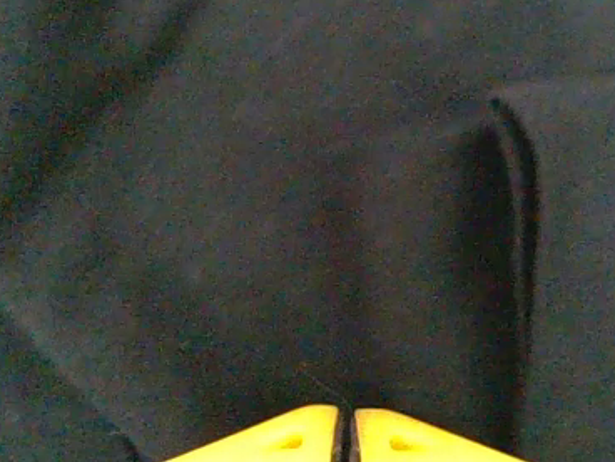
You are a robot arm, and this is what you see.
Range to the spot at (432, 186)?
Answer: 10.9 centimetres
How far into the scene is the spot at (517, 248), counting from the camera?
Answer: 10.8 centimetres
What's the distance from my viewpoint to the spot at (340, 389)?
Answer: 10.6 centimetres
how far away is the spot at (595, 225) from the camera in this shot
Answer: 10.9 centimetres
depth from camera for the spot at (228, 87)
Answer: 11.2 centimetres
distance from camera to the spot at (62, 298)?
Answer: 10.5 centimetres
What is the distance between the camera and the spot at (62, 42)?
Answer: 12.1 centimetres
